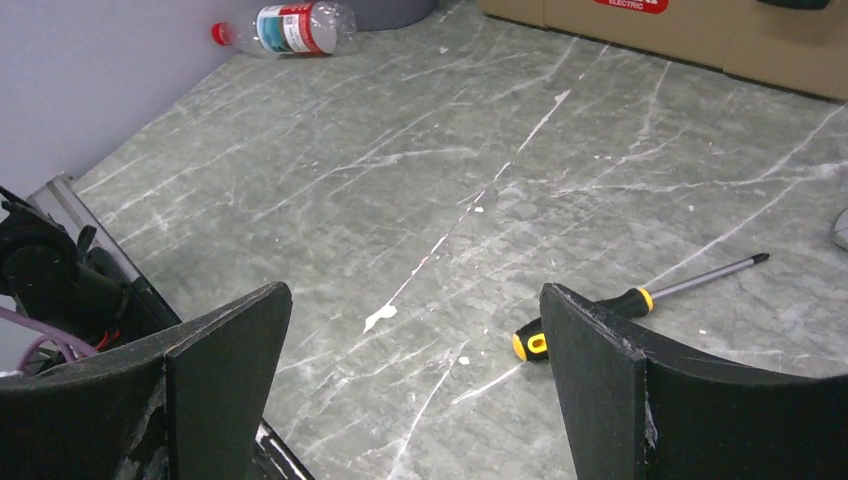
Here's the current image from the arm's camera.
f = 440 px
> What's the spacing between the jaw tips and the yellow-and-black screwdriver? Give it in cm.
22.0 centimeters
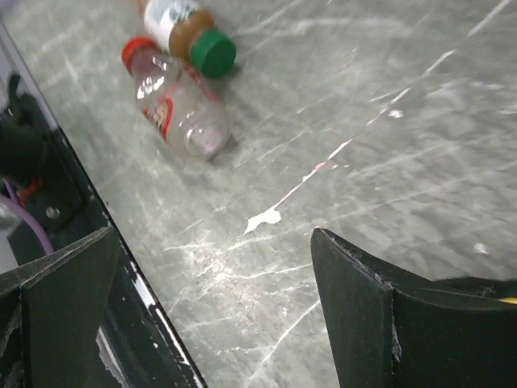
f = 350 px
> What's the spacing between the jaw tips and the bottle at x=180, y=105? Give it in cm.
16.1 centimeters
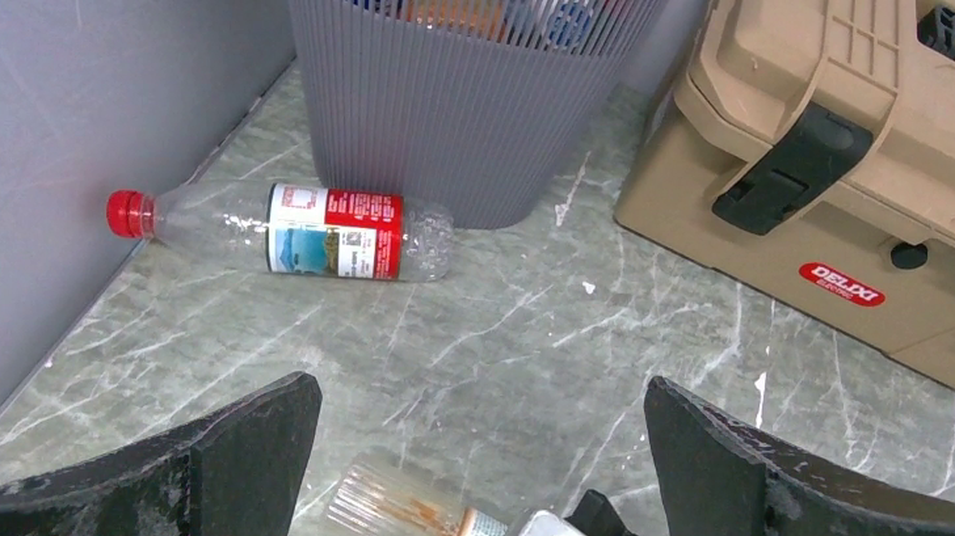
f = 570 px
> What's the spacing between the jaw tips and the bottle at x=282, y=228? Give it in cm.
28.2 centimeters
